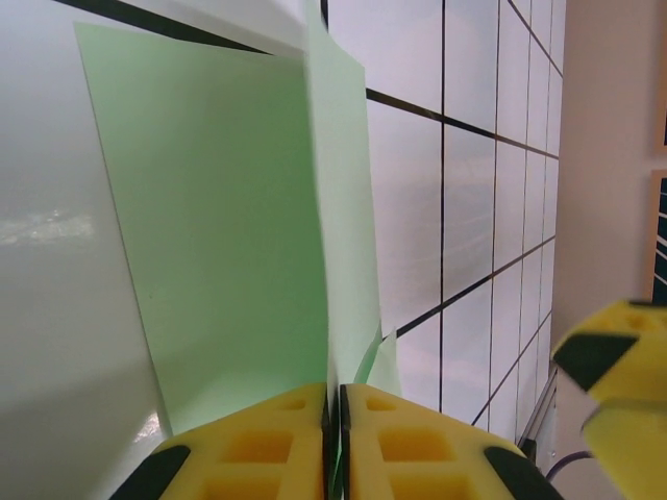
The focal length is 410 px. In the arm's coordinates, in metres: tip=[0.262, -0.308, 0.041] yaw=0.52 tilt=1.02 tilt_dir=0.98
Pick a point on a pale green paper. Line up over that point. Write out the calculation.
Pale green paper: at (204, 125)
Going straight down, the gripper lands at: (241, 373)
Offset right in the image ≈ -0.012 m
Offset up in the image ≈ 0.064 m
Image right, in the arm's axes = (cos(yaw), sin(yaw)) = (cos(0.52), sin(0.52)) = (0.868, 0.497)
Image up, in the arm's axes = (-sin(yaw), cos(yaw)) = (-0.497, 0.868)
Move = offset right · image right + offset up · image up = -0.012 · (0.868, 0.497) + 0.064 · (-0.497, 0.868) = (-0.042, 0.050) m
Target = tip + move = (0.262, -0.308) + (-0.042, 0.050) = (0.220, -0.258) m
Distance to move = √((-0.042)² + 0.050²) = 0.065 m
Lined up before the move (within 0.02 m)? 0.065 ≥ 0.02, so no
